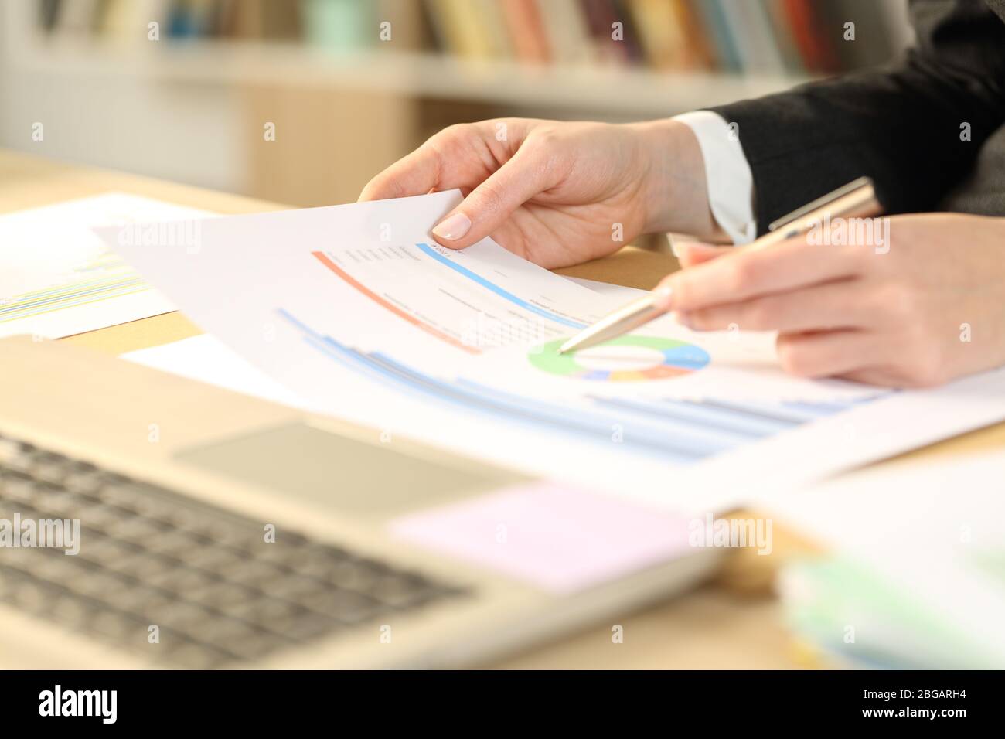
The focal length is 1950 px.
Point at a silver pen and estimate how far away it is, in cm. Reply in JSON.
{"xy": [779, 231], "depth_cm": 71.7}
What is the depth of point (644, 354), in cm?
73.8
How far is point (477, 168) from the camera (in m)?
0.914
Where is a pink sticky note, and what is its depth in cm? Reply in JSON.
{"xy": [549, 535], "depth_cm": 56.8}
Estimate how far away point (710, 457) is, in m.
0.635
